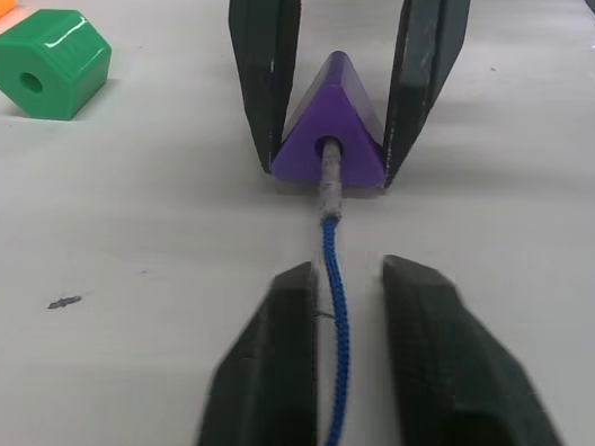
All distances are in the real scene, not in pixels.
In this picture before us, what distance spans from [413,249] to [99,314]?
0.258 ft

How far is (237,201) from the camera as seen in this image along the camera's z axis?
0.422ft

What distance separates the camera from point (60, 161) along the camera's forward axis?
0.15 meters

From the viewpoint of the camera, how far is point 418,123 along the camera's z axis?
112 millimetres

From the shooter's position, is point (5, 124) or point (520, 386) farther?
point (5, 124)

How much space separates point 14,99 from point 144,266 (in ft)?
0.32

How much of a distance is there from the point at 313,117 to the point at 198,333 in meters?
0.06

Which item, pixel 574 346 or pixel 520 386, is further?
pixel 574 346

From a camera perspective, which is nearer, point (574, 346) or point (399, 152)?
point (574, 346)

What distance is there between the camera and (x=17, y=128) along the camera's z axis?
0.540ft

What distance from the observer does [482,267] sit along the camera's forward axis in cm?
10.8

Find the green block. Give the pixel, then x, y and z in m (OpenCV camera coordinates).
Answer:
[47,62], at (-0.083, -0.053, 0.149)

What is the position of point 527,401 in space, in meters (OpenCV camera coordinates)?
(0.034, 0.026, 0.062)

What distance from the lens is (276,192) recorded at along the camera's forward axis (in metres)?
0.13

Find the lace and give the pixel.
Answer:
(342, 337)

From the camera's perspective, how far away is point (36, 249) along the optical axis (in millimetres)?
122

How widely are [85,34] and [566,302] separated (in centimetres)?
17.6

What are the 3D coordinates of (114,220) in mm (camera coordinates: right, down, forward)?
(-52, -1, 127)

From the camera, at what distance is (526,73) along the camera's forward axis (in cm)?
17.1
